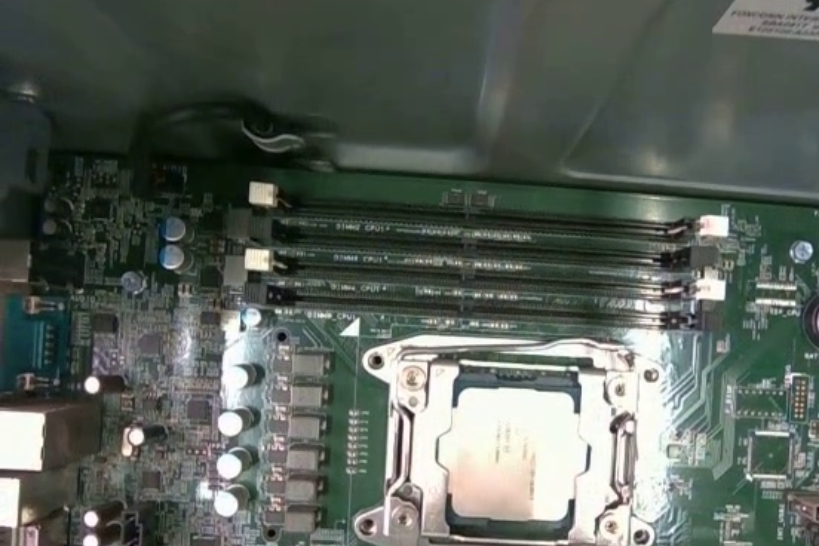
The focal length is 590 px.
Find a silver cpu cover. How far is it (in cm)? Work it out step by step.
Pixel: (515, 431)
Edges: (387, 446), (633, 454)
Span in the image = sqrt((633 - 387)^2 + (454 - 446)^2) = 246 px
True span ≈ 8.2 cm
Depth = focal length * true span / span in the image = 590 * 8.2 / 246 = 19.7 cm
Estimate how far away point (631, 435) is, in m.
0.196
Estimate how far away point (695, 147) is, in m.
0.164
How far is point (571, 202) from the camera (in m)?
0.201
